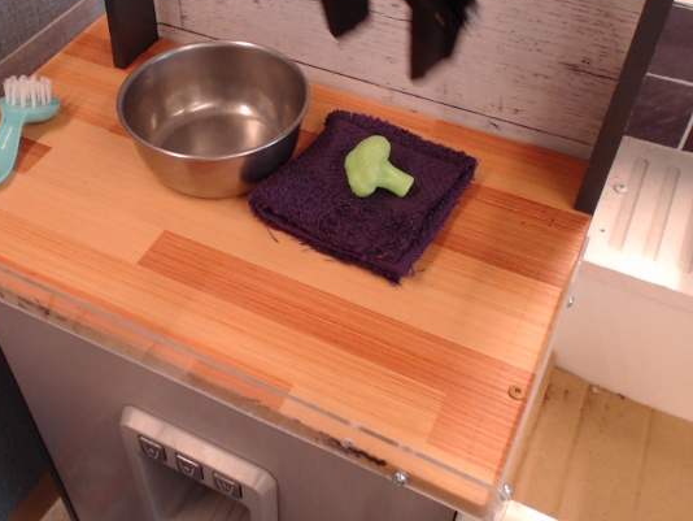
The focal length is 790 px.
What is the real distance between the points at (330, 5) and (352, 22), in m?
0.023
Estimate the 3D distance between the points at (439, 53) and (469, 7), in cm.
4.1
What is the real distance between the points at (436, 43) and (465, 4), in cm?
3.6
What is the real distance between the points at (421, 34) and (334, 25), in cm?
6.6
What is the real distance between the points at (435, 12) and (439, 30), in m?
0.012
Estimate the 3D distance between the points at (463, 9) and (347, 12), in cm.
8.4
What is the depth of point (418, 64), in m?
0.386
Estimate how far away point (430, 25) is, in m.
0.363
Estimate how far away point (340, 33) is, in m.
0.429
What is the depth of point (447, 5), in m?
0.360
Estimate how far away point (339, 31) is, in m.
0.428
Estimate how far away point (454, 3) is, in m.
0.357
